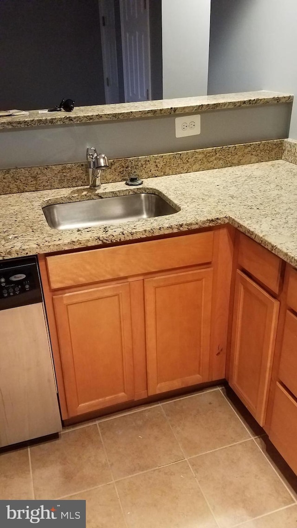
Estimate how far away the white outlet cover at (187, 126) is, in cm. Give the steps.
Edge pixels: (175, 126), (200, 126)
Physical size ~ 12.0 cm
Size in the image = 200 - 175 = 25 px
Focal length ~ 410 px
Distance = focal length * physical size / size in the image = 410 * 12.0 / 25 = 196.8 cm
